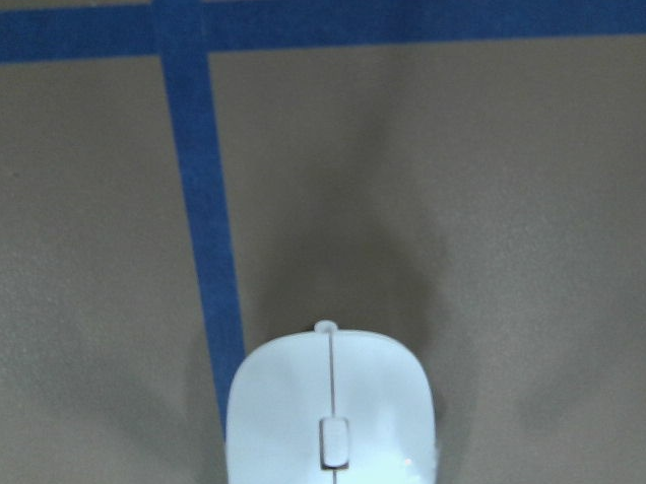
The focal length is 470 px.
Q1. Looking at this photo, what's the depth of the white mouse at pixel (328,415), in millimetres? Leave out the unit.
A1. 124

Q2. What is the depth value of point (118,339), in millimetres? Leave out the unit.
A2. 130

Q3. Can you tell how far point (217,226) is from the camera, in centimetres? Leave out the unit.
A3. 11.9

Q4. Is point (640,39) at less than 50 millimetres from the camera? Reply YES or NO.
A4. NO

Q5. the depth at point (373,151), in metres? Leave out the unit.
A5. 0.114

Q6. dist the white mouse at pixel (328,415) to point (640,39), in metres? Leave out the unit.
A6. 0.119

